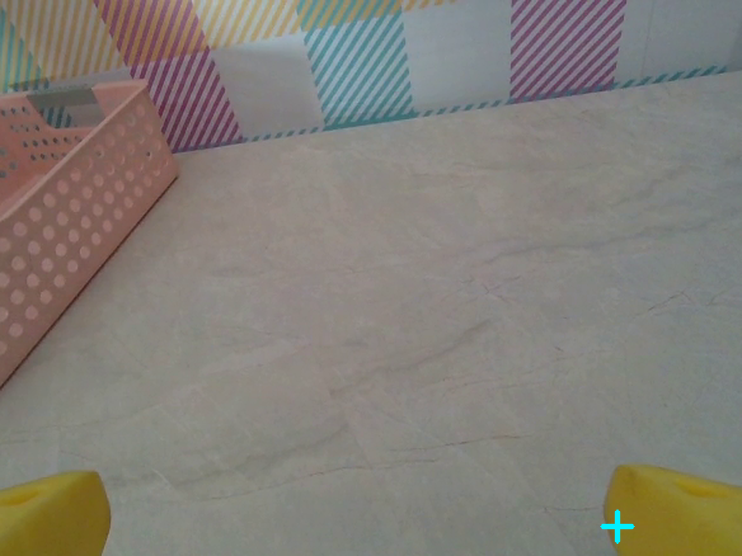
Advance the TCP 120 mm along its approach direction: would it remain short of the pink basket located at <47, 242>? Yes
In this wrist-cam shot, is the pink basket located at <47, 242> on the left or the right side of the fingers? left
